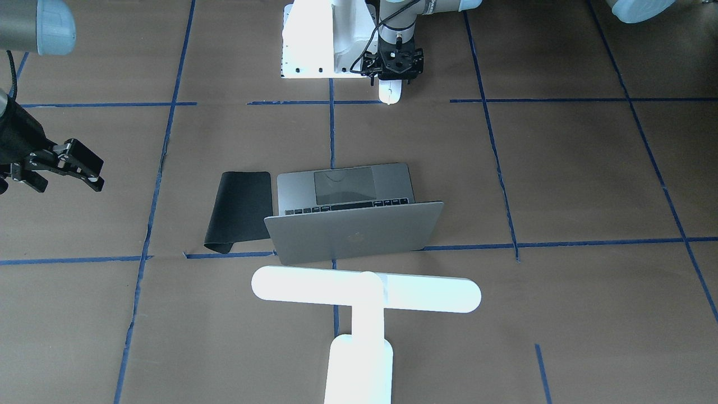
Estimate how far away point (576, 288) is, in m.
0.825
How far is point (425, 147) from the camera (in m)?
0.959
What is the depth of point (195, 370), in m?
0.730
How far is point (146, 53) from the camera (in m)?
1.037
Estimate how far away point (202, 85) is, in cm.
100.4
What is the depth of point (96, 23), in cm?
107.0
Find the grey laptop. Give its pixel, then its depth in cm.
(362, 213), 65.6 cm
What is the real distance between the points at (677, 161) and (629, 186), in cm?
17.2
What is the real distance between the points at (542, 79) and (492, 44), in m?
0.175
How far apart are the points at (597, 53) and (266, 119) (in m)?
0.958
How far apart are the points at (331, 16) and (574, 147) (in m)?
0.680
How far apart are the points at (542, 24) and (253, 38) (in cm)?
84.0
